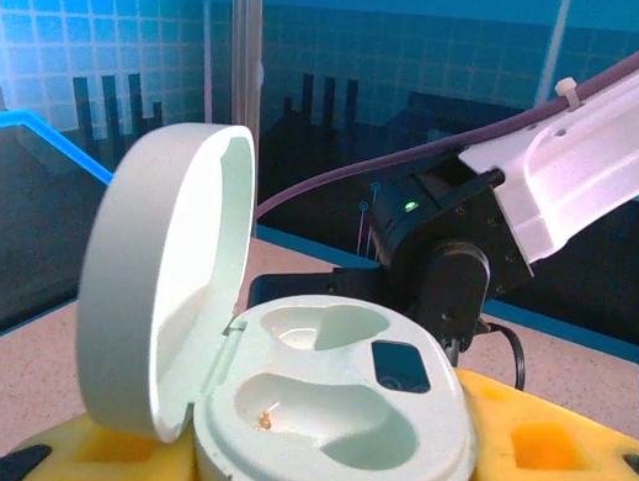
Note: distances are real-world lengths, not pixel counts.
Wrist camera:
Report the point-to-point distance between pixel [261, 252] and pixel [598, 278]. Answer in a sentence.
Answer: It's about 53.5 centimetres.
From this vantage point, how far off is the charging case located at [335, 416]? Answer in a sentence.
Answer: It's roughly 6.8 centimetres from the lens.
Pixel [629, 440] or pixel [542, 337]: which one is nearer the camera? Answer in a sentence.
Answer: Pixel [629, 440] is in front.
